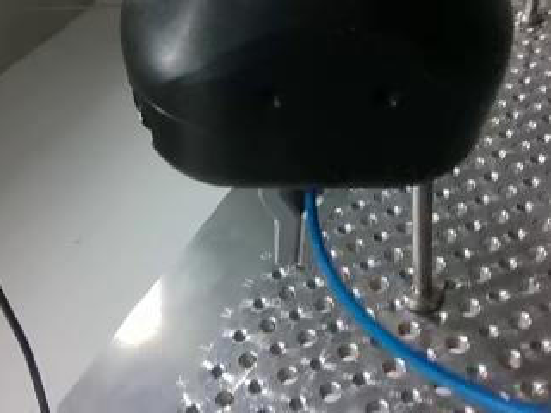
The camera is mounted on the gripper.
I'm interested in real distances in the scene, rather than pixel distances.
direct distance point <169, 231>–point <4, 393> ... 0.53 metres
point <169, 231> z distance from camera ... 1.37 metres
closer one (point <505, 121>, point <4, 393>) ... Point <505, 121>
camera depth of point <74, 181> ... 1.62 metres
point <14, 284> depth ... 1.33 metres
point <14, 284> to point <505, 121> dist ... 1.32 metres
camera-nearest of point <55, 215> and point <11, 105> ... Point <55, 215>
